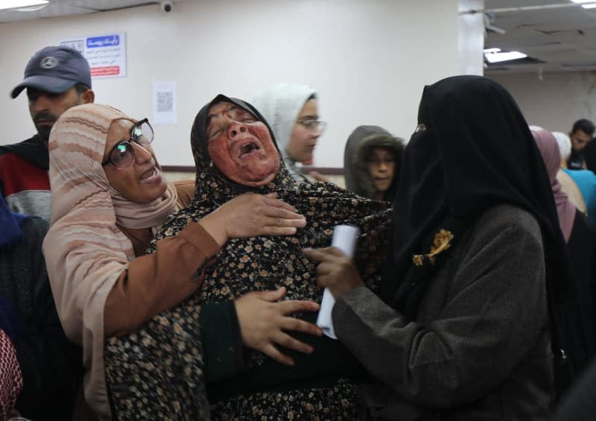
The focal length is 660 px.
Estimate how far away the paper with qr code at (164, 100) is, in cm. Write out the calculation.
Edge pixels: (164, 80), (165, 124)
Real size ≈ 38.7 cm
Size in pixels = √((165 − 164)² + (124 − 80)²) = 44 px
Depth = focal length × real size / size in pixels = 660 × 38.7 / 44 = 580.5 cm
